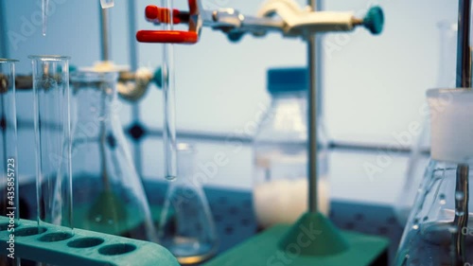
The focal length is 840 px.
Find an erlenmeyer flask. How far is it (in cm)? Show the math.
Position in the image: (424, 136)
Edge pixels: (401, 223), (454, 23)
Size in pixels = √((454 - 401)² + (223 - 23)²) = 207 px
True size ≈ 22.0 cm
Distance from the camera = focal length · true size / size in pixels = 840 · 22.0 / 207 = 89.3 cm
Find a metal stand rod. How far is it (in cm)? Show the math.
Position in the image: (104, 33)
Edge pixels: (99, 4), (105, 60)
Size in pixels = √((105 - 99)² + (60 - 4)²) = 56 px
True size ≈ 6.2 cm
Distance from the camera = focal length · true size / size in pixels = 840 · 6.2 / 56 = 93.0 cm
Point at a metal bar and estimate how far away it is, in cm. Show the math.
Position in the image: (461, 215)
Edge pixels: (459, 265), (463, 165)
Size in pixels = √((463 - 459)² + (265 - 165)²) = 100 px
True size ≈ 7.7 cm
Distance from the camera = focal length · true size / size in pixels = 840 · 7.7 / 100 = 64.7 cm
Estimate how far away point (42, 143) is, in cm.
62.1
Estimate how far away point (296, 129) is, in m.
0.945
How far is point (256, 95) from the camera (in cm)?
117.8
